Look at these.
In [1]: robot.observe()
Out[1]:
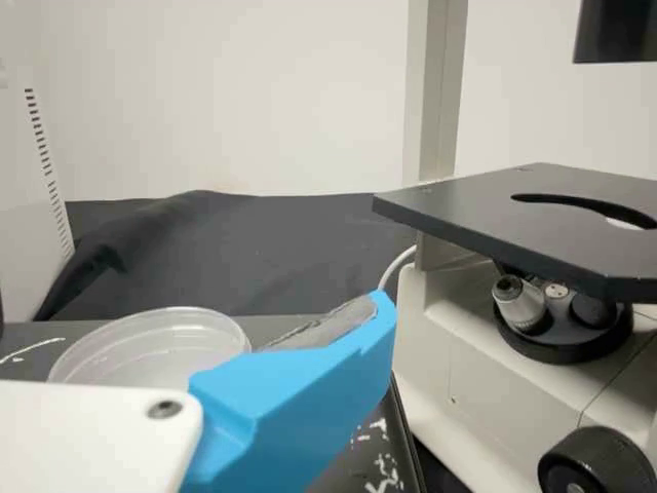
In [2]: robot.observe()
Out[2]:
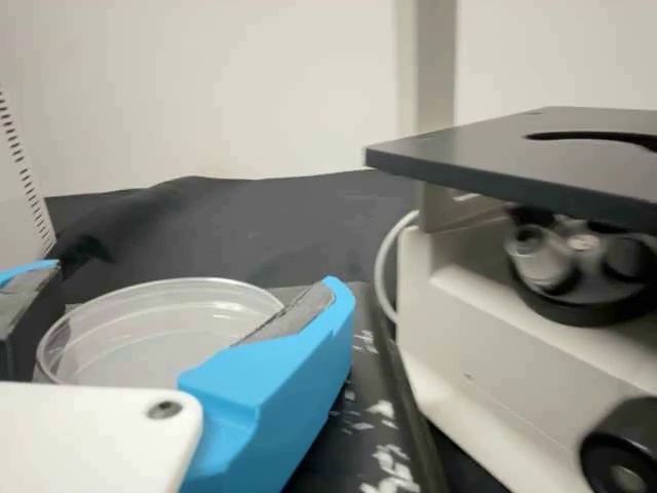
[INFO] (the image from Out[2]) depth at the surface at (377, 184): 953 mm
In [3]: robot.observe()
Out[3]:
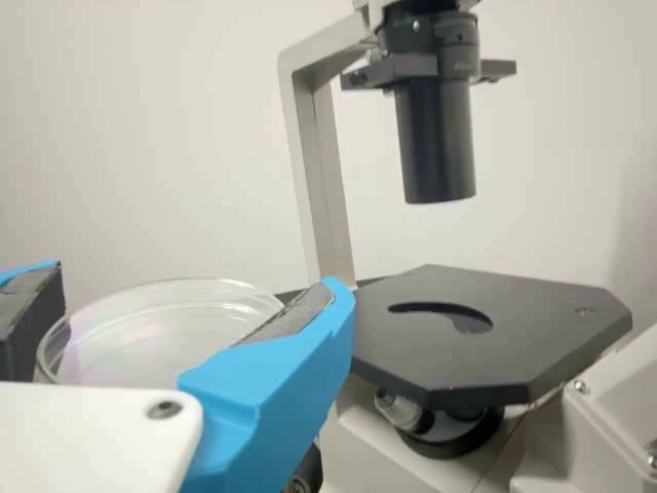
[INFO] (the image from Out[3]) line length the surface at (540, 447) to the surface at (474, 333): 74 mm
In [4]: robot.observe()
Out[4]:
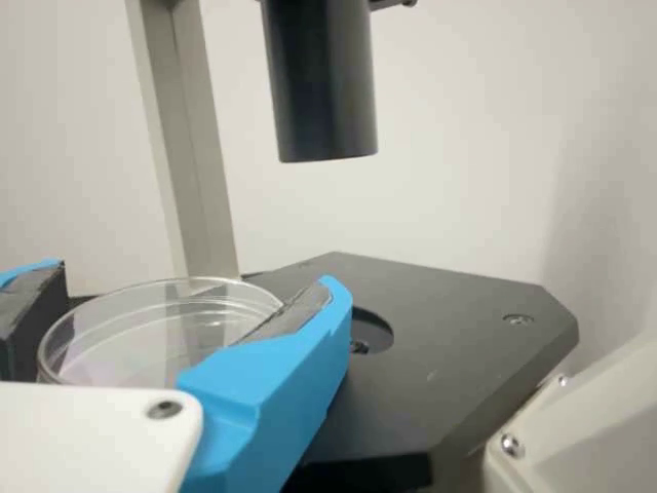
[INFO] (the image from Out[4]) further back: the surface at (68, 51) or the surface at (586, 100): the surface at (68, 51)
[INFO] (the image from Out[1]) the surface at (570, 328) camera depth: 274 mm
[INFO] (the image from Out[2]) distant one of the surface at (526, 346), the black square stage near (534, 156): the surface at (526, 346)
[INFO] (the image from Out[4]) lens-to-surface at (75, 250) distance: 912 mm
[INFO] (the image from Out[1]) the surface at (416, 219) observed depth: 286 mm
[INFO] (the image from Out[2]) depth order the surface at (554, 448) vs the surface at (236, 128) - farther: the surface at (236, 128)
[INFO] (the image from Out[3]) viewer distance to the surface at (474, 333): 295 mm
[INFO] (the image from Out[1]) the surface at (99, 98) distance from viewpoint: 1066 mm
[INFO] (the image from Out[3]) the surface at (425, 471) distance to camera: 305 mm
